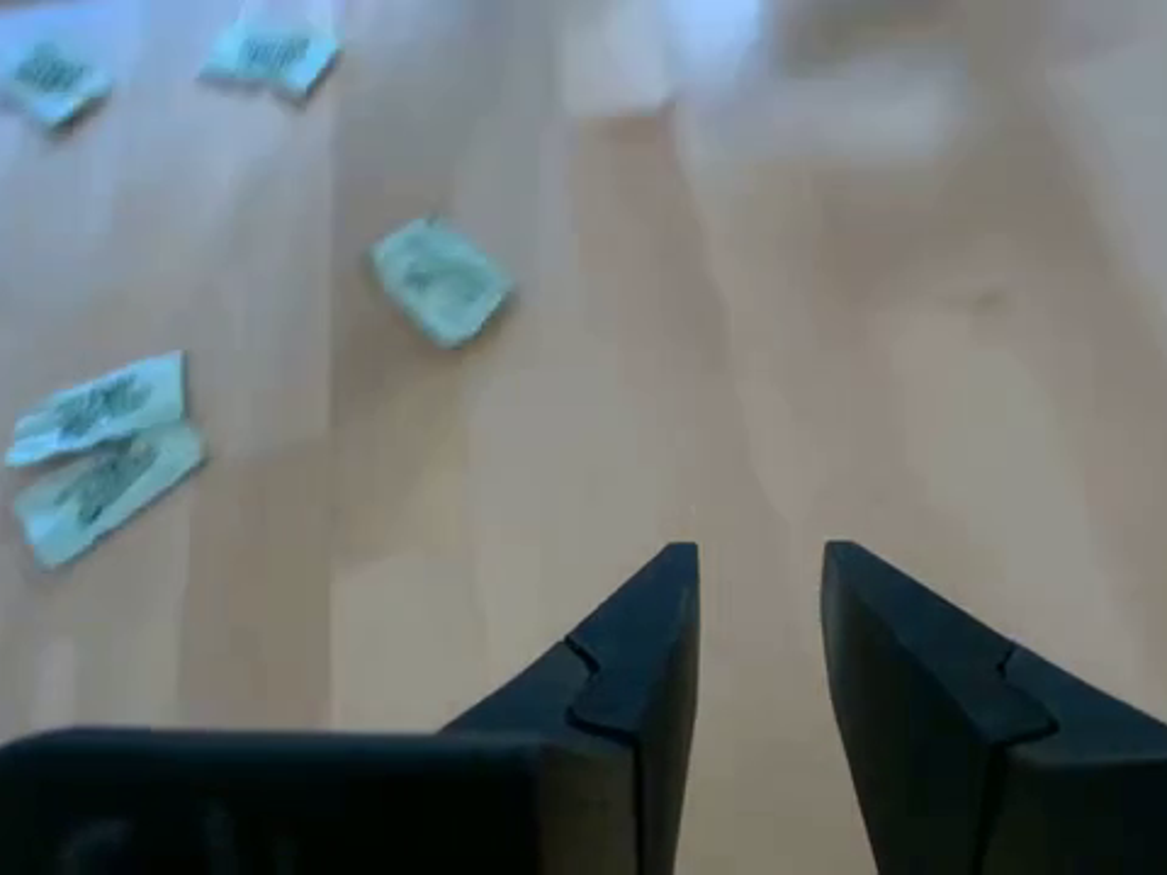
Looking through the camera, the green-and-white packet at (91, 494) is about 0.269 m away.
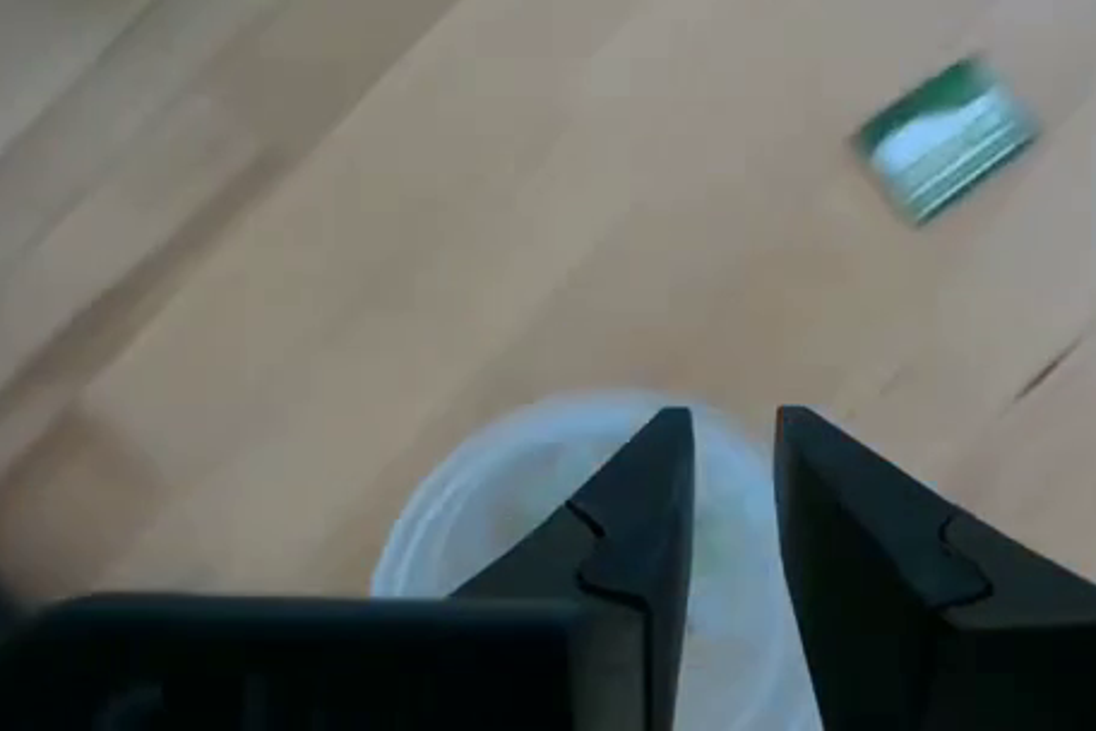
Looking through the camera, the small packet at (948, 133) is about 0.273 m away.
